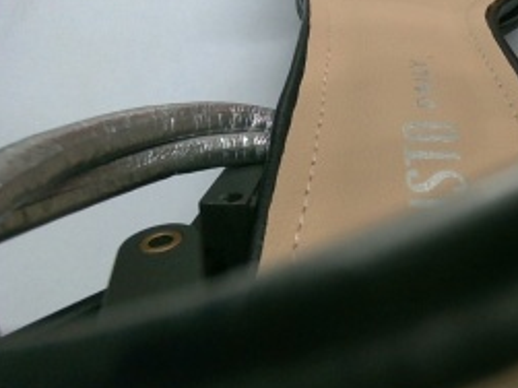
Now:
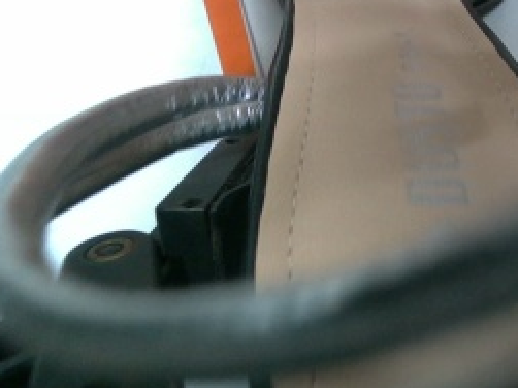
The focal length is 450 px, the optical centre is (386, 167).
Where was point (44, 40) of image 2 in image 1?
out of view
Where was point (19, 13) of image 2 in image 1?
out of view
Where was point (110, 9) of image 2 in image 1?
out of view
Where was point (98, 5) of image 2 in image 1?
out of view
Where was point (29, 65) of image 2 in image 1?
out of view
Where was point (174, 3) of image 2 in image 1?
out of view
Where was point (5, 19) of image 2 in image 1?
out of view
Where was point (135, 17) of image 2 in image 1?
out of view
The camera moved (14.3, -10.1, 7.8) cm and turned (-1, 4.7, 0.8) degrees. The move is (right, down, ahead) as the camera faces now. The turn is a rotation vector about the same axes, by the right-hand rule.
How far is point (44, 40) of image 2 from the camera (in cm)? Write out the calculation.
In image 1: out of view, so can't triangulate
Depth ≈ 14.8 cm
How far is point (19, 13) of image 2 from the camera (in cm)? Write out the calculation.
In image 1: out of view, so can't triangulate
Depth ≈ 15.3 cm
